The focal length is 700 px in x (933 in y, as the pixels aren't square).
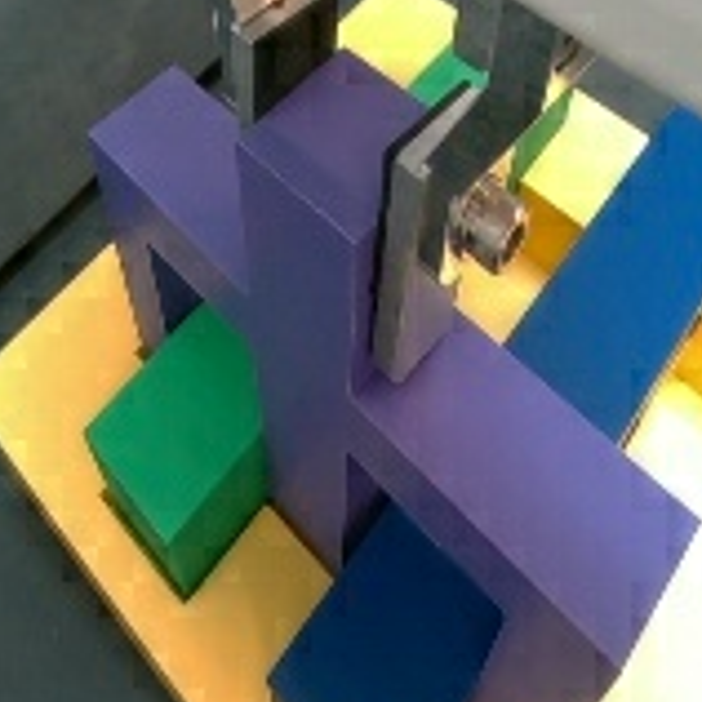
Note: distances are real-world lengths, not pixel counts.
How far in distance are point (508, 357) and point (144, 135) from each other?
103 mm

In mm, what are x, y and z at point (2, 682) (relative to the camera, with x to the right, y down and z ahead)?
(-124, 89, 234)

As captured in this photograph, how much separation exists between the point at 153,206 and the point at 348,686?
10.1 cm

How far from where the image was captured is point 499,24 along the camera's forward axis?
0.325 ft

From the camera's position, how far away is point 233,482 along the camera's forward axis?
0.614ft

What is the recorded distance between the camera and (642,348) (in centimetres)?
20.2

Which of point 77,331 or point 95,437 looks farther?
point 77,331

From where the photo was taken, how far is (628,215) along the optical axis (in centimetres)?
22.4

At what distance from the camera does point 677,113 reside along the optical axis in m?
0.245

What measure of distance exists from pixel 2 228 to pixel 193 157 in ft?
0.575

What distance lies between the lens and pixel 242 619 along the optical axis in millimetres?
193

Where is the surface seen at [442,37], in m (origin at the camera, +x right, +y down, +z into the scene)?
(0.038, -0.099, 0.305)

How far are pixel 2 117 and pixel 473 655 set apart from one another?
0.272 meters

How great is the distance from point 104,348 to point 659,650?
184 millimetres

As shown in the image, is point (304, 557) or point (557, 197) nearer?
point (304, 557)

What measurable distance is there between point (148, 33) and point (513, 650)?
0.293m

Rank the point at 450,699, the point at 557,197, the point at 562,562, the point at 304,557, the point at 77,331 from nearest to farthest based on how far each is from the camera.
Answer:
the point at 562,562
the point at 450,699
the point at 304,557
the point at 77,331
the point at 557,197

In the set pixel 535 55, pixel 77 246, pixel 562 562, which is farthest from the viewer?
pixel 77 246

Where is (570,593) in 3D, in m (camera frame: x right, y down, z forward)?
(0.040, 0.033, 0.128)

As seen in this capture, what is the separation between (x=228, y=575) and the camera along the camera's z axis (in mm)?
198

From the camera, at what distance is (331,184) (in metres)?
0.126

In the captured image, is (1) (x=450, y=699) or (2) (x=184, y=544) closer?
(1) (x=450, y=699)

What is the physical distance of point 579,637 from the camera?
0.416ft
